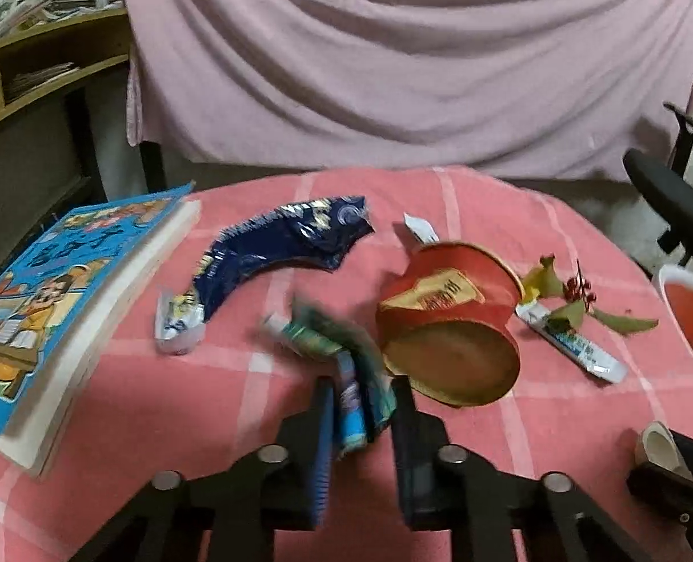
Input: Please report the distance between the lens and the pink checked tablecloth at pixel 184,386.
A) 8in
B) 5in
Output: B
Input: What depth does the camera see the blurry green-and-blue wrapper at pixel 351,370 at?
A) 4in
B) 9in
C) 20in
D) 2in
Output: A
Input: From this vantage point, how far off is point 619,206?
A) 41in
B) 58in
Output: A
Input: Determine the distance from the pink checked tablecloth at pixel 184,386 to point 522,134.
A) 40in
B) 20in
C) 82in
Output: A
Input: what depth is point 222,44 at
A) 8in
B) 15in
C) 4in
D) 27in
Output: D
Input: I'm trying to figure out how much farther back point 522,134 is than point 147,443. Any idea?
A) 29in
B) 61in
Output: A
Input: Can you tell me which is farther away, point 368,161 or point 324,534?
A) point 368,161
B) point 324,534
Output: A
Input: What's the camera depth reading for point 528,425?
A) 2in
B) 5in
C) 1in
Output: B
